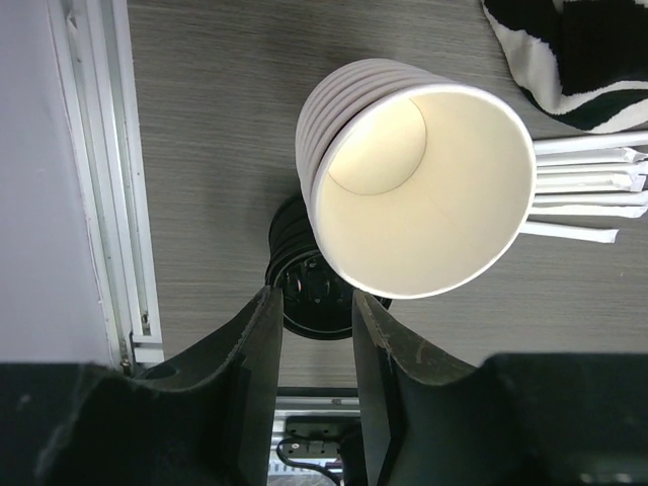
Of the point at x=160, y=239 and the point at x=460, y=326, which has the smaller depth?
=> the point at x=160, y=239
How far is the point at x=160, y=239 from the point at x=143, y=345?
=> 14.8 cm
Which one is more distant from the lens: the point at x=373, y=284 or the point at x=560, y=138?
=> the point at x=560, y=138
